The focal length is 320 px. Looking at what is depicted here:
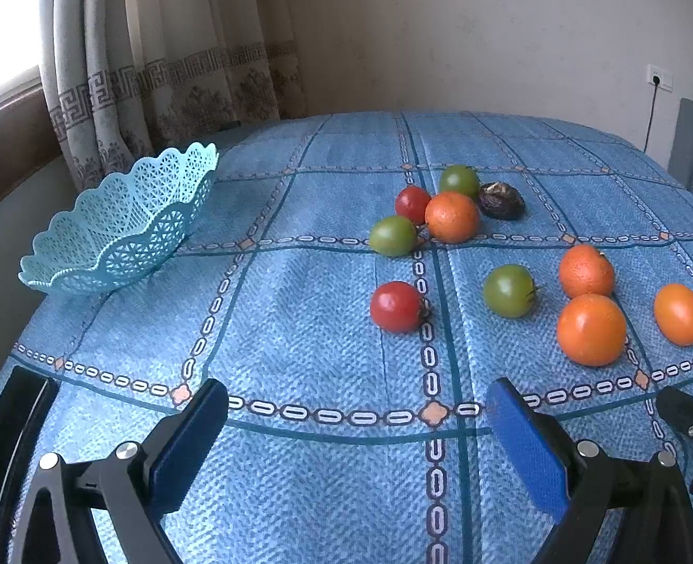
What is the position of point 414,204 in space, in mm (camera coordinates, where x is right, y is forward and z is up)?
(49, 228, 57)

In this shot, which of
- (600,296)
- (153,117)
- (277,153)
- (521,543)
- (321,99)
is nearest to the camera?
(521,543)

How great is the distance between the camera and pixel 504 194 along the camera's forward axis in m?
0.225

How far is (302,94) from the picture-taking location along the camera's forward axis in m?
1.042

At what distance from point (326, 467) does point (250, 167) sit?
337mm

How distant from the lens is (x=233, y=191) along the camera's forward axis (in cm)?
31.1

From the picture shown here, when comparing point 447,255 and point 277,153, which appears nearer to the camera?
point 447,255

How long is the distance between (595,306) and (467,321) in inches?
2.79

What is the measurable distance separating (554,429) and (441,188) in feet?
0.722

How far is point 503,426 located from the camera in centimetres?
8.9

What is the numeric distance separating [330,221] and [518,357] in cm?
16.8

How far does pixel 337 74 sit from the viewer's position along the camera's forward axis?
99.5cm

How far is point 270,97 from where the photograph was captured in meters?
0.742

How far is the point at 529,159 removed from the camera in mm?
318

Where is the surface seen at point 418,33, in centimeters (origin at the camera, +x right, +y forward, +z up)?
(24.1, 85.6, 86.1)

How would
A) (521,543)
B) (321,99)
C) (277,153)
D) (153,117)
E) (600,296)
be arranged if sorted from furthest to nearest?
1. (321,99)
2. (153,117)
3. (277,153)
4. (600,296)
5. (521,543)

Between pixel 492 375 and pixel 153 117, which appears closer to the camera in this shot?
pixel 492 375

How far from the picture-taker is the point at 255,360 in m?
0.161

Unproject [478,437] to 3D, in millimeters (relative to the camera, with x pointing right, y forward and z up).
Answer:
(56, 119, -67)

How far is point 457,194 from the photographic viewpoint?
210 mm

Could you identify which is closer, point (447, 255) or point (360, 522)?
point (360, 522)

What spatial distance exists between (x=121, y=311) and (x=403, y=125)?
0.429 metres

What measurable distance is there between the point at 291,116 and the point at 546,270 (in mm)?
1108
